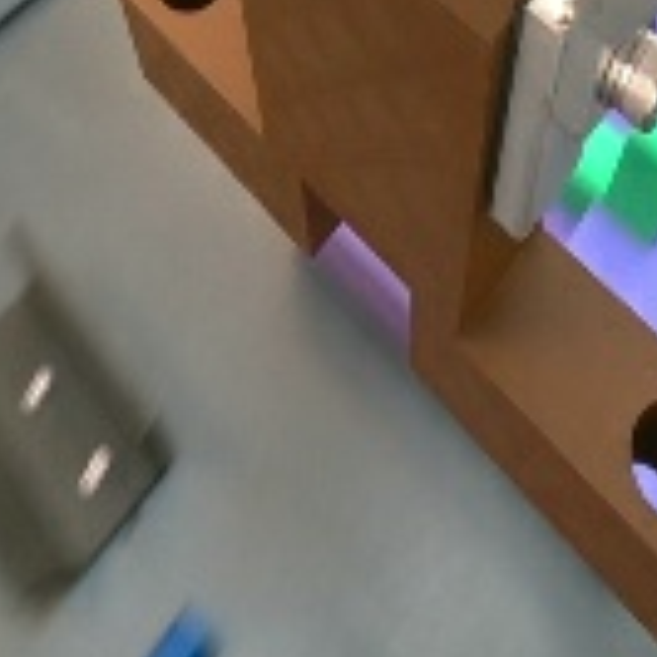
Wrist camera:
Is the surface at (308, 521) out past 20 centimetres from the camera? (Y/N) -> Y
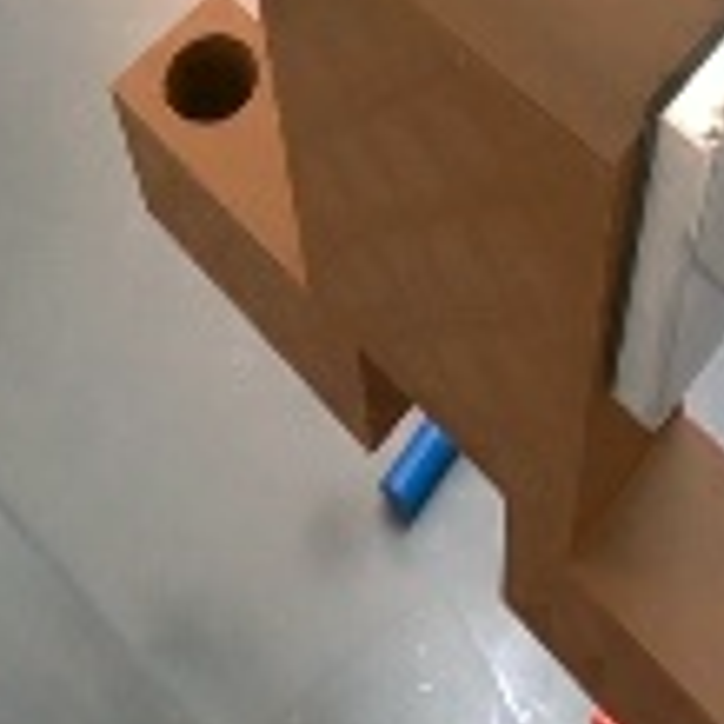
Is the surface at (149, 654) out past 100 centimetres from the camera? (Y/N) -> N
